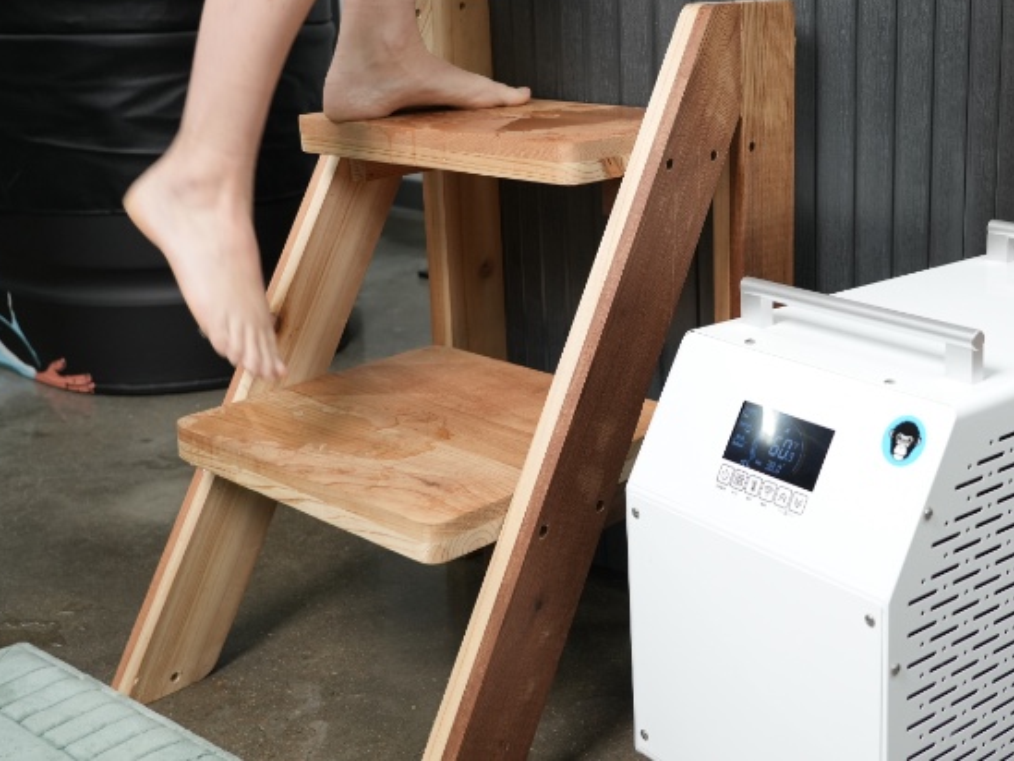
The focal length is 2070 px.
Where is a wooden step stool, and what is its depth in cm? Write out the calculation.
Pixel: (464, 401)
Opposite edges: (148, 700), (758, 2)
Span in pixels = sqrt((758 - 148)**2 + (700 - 2)**2) = 927 px
Real span ~ 92.3 cm
Depth = focal length * real span / span in pixels = 2070 * 92.3 / 927 = 206.1 cm
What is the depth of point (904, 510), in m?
1.686
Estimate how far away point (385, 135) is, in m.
2.136
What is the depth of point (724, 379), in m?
1.836
